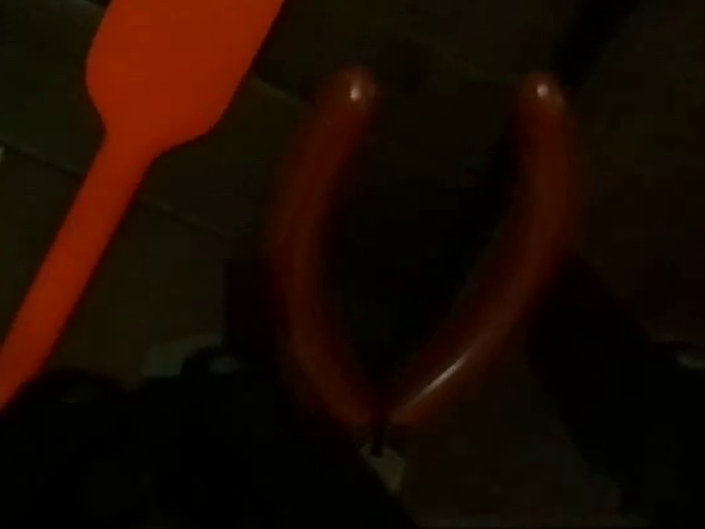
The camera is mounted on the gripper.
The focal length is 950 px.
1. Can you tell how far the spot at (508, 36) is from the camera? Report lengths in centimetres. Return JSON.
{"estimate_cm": 37.7}
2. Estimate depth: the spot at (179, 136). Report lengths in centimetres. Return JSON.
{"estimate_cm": 36.5}
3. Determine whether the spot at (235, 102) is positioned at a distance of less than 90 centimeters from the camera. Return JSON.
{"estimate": true}
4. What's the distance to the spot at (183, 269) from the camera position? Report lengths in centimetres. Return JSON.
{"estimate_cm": 39.4}
